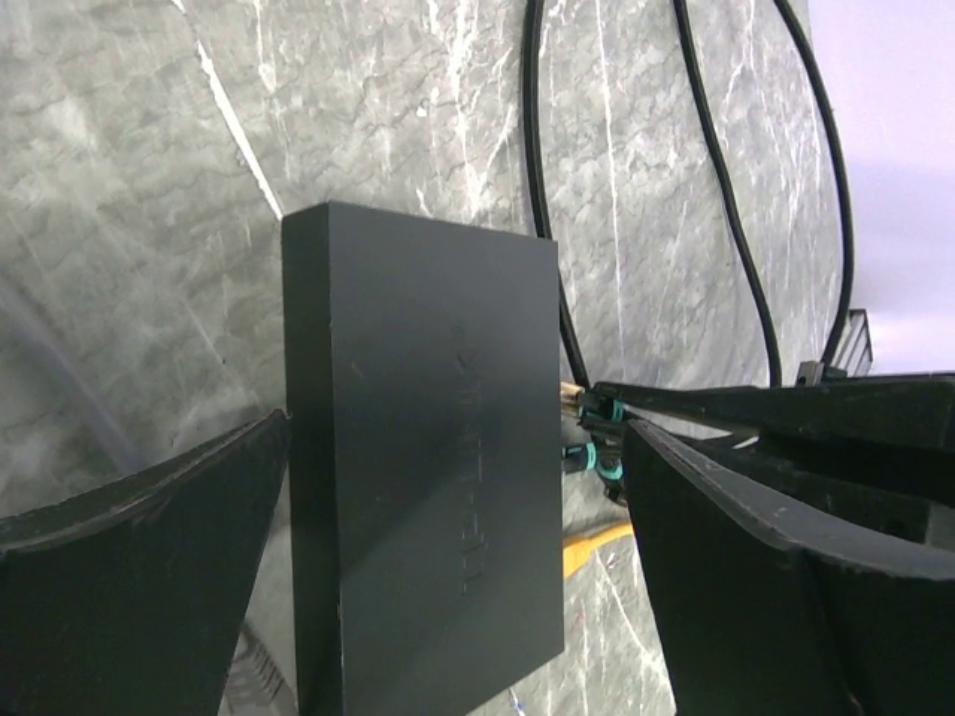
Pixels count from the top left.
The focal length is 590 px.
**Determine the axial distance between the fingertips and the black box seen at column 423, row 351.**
31 mm forward.

